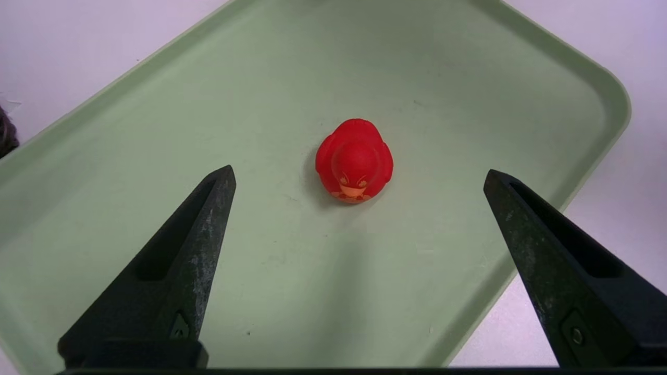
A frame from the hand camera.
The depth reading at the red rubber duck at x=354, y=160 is 17 centimeters.
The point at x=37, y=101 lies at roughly 23 centimeters from the camera.
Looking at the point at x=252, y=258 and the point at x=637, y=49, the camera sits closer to the point at x=252, y=258.
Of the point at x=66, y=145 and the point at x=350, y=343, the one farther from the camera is the point at x=66, y=145.
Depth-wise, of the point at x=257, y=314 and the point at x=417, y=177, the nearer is the point at x=257, y=314.
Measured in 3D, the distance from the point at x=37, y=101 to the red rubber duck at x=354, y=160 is 23 centimeters.
